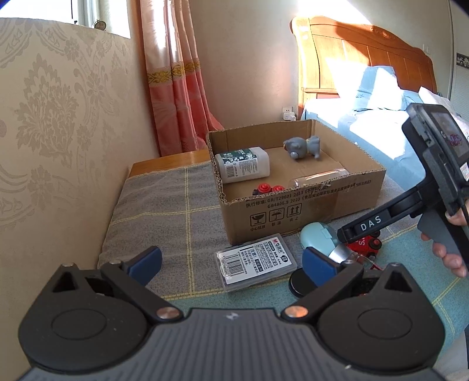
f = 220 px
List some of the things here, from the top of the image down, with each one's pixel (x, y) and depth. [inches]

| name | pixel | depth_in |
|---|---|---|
| wooden bed | [319, 39] | 43.6 |
| blue pillow | [365, 87] | 45.1 |
| pink curtain | [183, 118] | 34.8 |
| gray elephant toy | [297, 147] | 15.8 |
| white bottle | [242, 165] | 13.8 |
| clear plastic case | [312, 179] | 11.3 |
| red toy car | [263, 188] | 12.3 |
| cardboard box | [246, 217] | 10.2 |
| light blue plastic object | [319, 236] | 10.3 |
| red toy car | [368, 246] | 9.1 |
| clear plastic case | [244, 265] | 9.6 |
| black round lid | [300, 285] | 8.7 |

